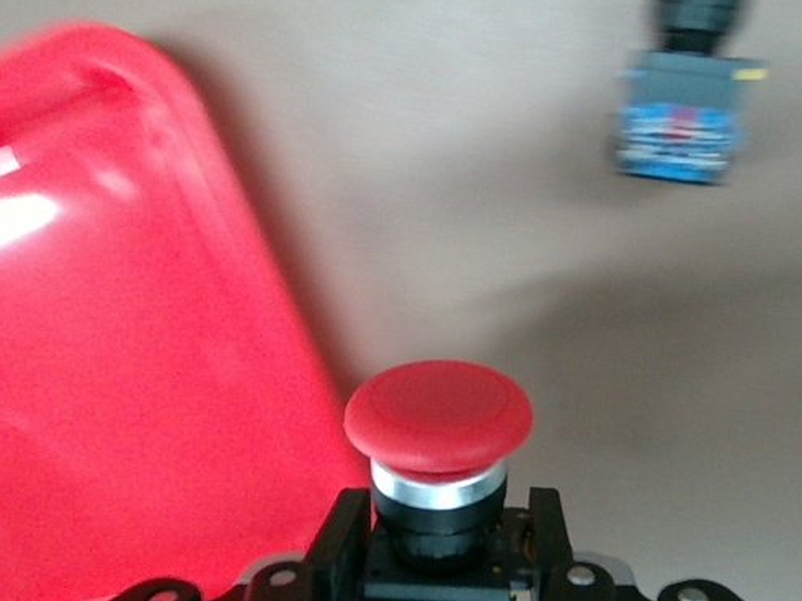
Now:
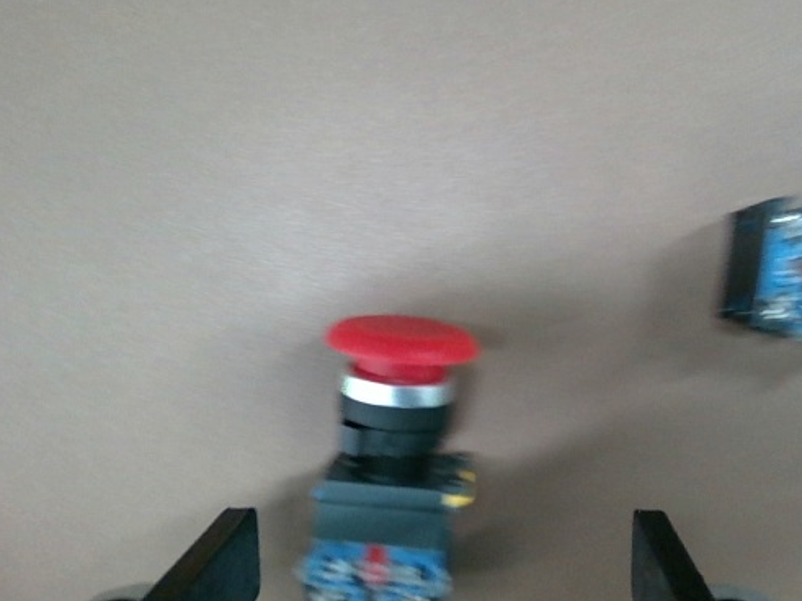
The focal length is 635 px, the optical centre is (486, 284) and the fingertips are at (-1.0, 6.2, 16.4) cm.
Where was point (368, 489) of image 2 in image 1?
[680, 58]
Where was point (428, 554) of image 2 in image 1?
[725, 114]
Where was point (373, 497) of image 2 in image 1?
[684, 65]
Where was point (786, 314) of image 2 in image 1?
out of view
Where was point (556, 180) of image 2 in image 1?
out of view
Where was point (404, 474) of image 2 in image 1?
[707, 49]
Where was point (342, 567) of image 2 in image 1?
[651, 124]
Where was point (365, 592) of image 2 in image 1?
[668, 144]
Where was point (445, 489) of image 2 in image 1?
[743, 62]
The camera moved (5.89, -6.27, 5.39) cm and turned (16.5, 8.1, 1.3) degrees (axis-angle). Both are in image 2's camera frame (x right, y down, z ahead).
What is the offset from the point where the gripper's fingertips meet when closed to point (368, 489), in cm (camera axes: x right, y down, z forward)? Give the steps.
In image 1: (680, 58)
Lens distortion: small
Without the rotation = (680, 58) rotated by (-16.5, -8.1, -1.3) degrees = (574, 251)
Disparity in y = 251 - 489 = -238 px
Pixels from centre = 251 - 284 = -33 px
Depth = (focal length * move down - pixels from centre * move ahead) / disparity = (635 * (-6.27) - (-33) * 5.39) / (-238) = (-3981.45 - (-177.87)) / (-238) = -3803.58 / (-238) = 16.0 cm
Right of the camera = (x - centre x) * depth / focal length = (368 - 486) * 16.0 / 635 = -3.0 cm
Down from the camera = (y - centre y) * depth / focal length = (489 - 284) * 16.0 / 635 = 5.2 cm
Offset = (right, down, depth) - fingertips = (-3.0, 5.2, 16.0) - (-1.0, 6.2, 16.4) = (-2.0, -1.0, -0.4) cm
Is that point where the fingertips would close? maybe
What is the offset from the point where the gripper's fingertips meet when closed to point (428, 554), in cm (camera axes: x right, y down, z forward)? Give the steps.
In image 1: (725, 114)
Lens distortion: small
Without the rotation = (725, 114) rotated by (-16.5, -8.1, -1.3) degrees = (619, 300)
Disparity in y = 300 - 554 = -254 px
Pixels from centre = 300 - 284 = 16 px
Depth = (focal length * move down - pixels from centre * move ahead) / disparity = (635 * (-6.27) - 16 * 5.39) / (-254) = (-3981.45 - 86.24) / (-254) = -4067.69 / (-254) = 16.0 cm
Right of the camera = (x - centre x) * depth / focal length = (428 - 486) * 16.0 / 635 = -1.5 cm
Down from the camera = (y - centre y) * depth / focal length = (554 - 284) * 16.0 / 635 = 6.8 cm
Offset = (right, down, depth) - fingertips = (-1.5, 6.8, 16.0) - (-1.0, 6.2, 16.4) = (-0.5, 0.6, -0.4) cm
Is that point where the fingertips would close? yes
